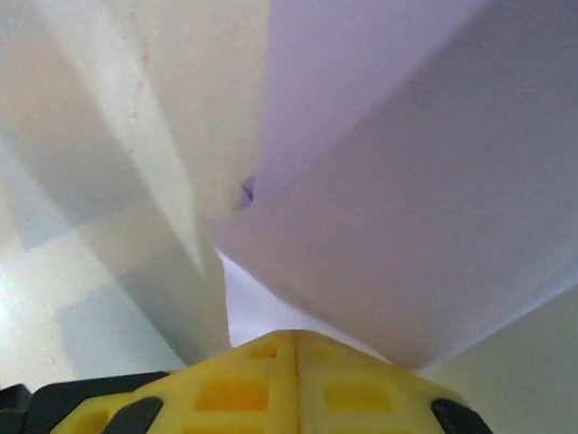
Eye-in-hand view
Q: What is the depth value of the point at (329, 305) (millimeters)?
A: 97 millimeters
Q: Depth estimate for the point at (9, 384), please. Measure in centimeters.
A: 47.8 centimeters
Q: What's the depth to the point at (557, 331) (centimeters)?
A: 6.7 centimeters
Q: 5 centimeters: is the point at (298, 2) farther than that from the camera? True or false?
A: true
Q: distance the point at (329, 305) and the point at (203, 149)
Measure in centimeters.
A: 4.7 centimeters
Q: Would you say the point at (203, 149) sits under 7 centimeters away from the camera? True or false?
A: false
